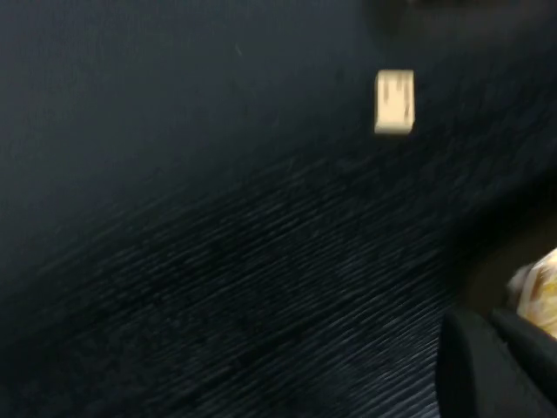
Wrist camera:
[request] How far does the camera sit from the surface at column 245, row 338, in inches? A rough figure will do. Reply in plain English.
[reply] The z-distance from the camera to the surface at column 245, row 338 is 13 inches.
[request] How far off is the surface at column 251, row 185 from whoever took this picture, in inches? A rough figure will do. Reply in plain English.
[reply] In this image, the depth of the surface at column 251, row 185 is roughly 13 inches.
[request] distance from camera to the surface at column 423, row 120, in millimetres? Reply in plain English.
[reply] From the lens, the surface at column 423, row 120 is about 344 millimetres away.
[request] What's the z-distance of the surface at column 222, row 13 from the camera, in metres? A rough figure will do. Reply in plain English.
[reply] The estimated depth of the surface at column 222, row 13 from the camera is 0.36 metres.
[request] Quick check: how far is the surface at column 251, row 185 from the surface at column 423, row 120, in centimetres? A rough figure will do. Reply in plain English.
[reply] Between the surface at column 251, row 185 and the surface at column 423, row 120, the distance is 12 centimetres.
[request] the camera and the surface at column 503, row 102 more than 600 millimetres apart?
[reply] no
